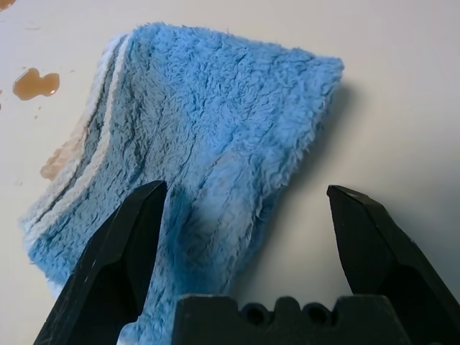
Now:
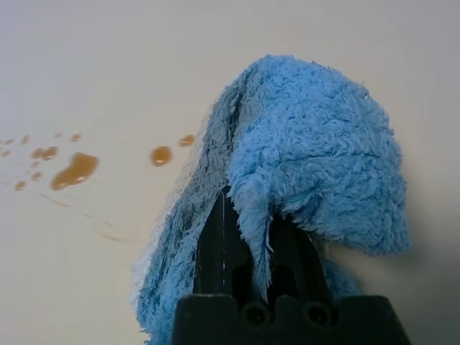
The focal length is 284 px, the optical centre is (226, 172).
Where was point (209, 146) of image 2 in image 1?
moved
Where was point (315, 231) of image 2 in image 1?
on the gripper
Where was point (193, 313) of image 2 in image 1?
on the gripper
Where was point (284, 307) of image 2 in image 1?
on the gripper
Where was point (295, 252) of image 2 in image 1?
on the gripper
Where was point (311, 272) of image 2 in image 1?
on the gripper
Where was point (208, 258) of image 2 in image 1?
on the gripper
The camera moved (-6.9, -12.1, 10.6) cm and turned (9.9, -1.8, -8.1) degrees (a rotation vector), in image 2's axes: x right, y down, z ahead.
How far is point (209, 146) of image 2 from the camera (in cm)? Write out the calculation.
Same point in image 1: it moved, so can't triangulate
Depth ≈ 12.0 cm
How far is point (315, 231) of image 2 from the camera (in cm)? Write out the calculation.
Same point in image 1: it moves with the camera, so can't triangulate
Depth ≈ 9.3 cm
